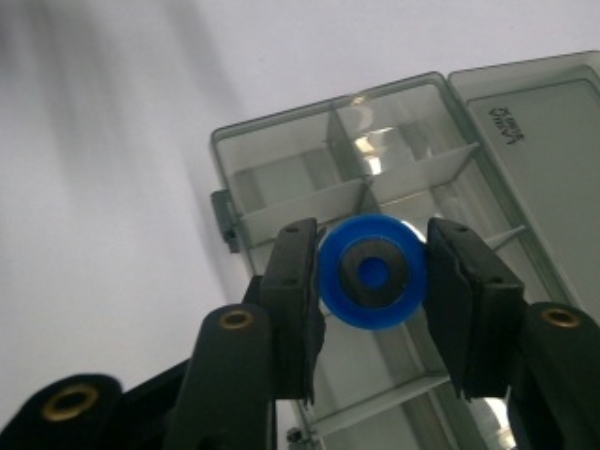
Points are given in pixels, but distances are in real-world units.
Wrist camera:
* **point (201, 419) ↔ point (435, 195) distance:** 21.3 cm
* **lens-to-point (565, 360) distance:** 5.2 cm
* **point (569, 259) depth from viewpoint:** 22.3 cm
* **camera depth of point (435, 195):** 23.6 cm
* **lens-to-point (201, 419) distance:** 4.9 cm
